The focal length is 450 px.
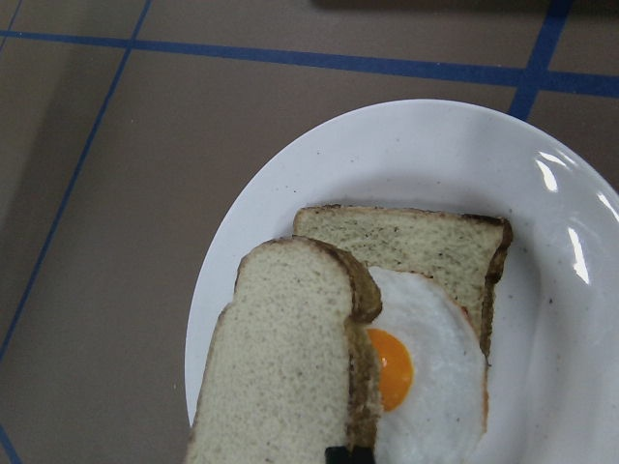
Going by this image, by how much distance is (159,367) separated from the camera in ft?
1.062

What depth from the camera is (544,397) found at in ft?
0.572

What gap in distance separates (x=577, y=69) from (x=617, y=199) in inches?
3.36

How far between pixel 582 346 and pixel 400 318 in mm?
68

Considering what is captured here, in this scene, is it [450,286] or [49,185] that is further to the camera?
[49,185]

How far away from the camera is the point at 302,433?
0.139 m

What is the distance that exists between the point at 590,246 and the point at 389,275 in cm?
7.9

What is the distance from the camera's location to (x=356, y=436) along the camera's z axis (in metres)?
0.136

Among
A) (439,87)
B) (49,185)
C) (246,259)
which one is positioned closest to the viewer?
(246,259)

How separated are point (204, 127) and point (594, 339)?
0.299 meters

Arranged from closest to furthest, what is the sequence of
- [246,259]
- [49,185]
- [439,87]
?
[246,259] < [439,87] < [49,185]

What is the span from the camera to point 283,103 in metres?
0.313

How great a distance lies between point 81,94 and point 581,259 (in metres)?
0.518

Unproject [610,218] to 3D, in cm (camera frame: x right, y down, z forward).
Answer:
(10.6, -0.4, 15.6)

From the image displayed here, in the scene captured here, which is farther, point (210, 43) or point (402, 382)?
point (210, 43)

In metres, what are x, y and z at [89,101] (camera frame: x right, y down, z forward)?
(-0.241, -0.142, 0.487)

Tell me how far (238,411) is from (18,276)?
0.447 metres

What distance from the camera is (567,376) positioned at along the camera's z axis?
0.550 feet

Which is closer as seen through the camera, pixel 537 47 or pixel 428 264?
pixel 428 264

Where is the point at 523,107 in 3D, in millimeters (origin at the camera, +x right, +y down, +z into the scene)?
(105, -60, 218)

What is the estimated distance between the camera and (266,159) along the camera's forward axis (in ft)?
1.018

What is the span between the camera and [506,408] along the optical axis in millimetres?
185

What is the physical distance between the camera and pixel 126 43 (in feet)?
1.533
